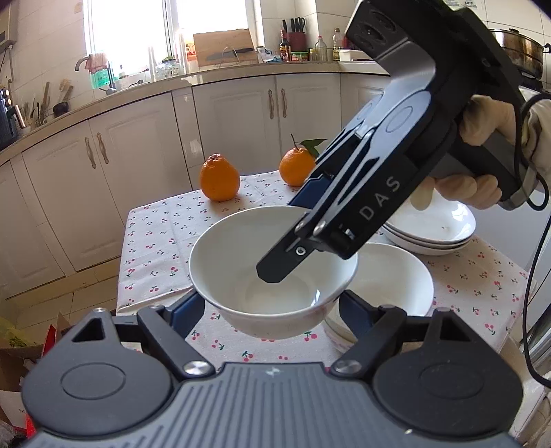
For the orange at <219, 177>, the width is 0.088 meters.
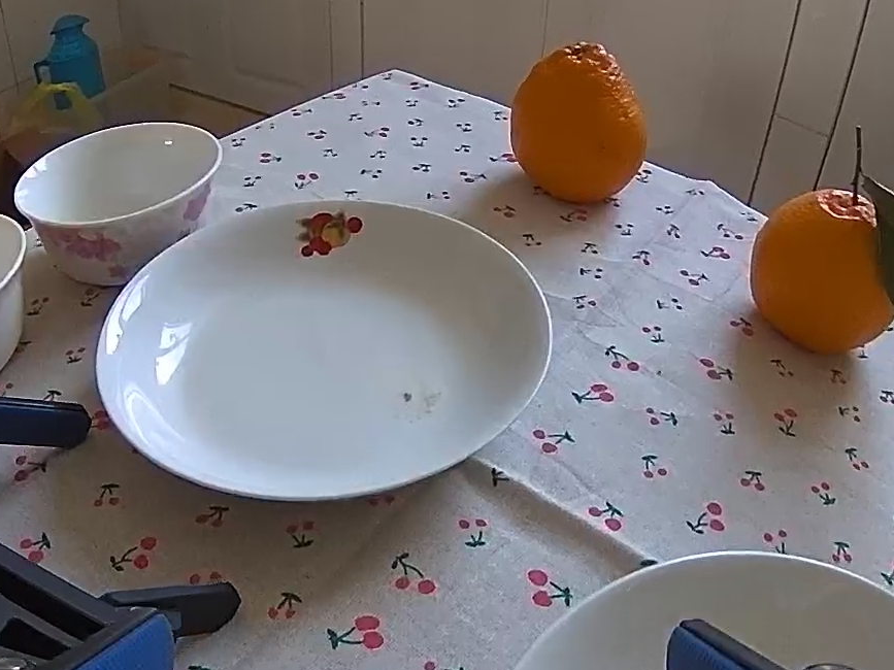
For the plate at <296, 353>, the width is 0.178 meters.
